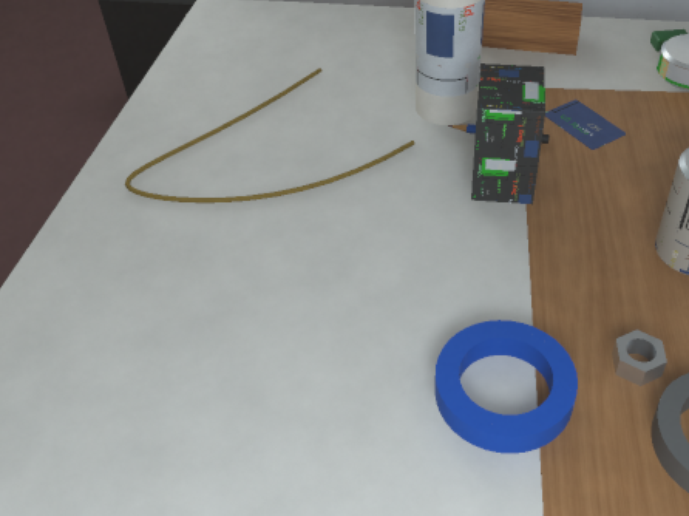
Prompt: In this image, is pixel (x=11, y=187) over 200 inches away from the camera? Write 1 for yes and 0 for no.
Response: 0

Prompt: Quick sanity check: the box at (x=509, y=133) more than 20 inches out from the camera? Write 1 for yes and 0 for no.
Response: 1

Prompt: What's the z-distance of the nut at (x=644, y=349) from the camera in inches? No need to be exact.
Response: Somewhere near 26 inches.

Prompt: Estimate the distance between the camera and pixel (x=575, y=39). Give it in inches. No need to be exact.
Response: It's about 39 inches away.

Prompt: Range to pixel (x=657, y=448) in inches? No need to be exact.
Response: I'd say 23 inches.

Prompt: Work out whether pixel (x=504, y=87) or pixel (x=414, y=149) is the more distant one.
Response: That's pixel (x=414, y=149).

Prompt: As seen in the photo, which lies farther from the camera: pixel (x=434, y=10) or pixel (x=17, y=234)?
Response: Pixel (x=17, y=234) sits farther back.

